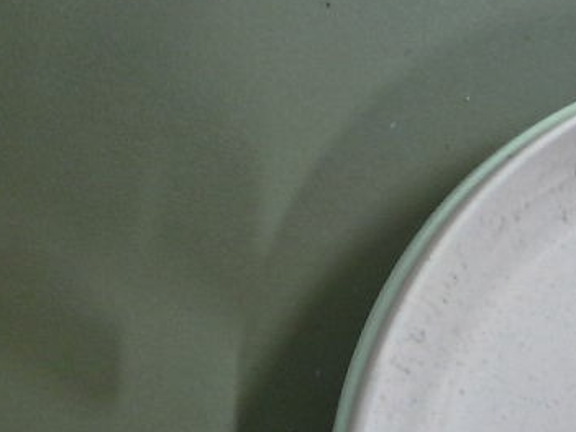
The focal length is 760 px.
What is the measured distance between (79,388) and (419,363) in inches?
3.60

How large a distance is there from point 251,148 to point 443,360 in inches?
3.21

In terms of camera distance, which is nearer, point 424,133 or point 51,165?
point 51,165

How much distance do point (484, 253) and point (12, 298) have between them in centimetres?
12.7

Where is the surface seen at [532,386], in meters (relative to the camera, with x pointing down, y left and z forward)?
(0.052, -0.074, 0.228)

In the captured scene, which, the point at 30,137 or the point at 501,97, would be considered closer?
the point at 30,137

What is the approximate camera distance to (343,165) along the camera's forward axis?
21.9cm

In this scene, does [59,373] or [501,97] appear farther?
[501,97]

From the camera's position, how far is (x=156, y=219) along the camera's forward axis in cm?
20.6

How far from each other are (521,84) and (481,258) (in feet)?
0.19

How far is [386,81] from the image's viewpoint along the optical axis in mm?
220

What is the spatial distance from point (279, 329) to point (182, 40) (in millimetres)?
84

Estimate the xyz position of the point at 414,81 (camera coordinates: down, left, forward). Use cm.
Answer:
(-4.0, -3.7, 22.2)

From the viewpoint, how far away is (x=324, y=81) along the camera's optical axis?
215 millimetres

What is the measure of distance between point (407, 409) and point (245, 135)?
0.09 metres

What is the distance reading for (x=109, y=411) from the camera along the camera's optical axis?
210 mm

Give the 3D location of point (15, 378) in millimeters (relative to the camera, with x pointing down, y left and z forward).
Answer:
(41, 69, 203)

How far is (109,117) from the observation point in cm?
20.1

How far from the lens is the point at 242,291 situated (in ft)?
0.70

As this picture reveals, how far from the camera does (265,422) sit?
220 millimetres

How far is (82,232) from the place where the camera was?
0.664ft
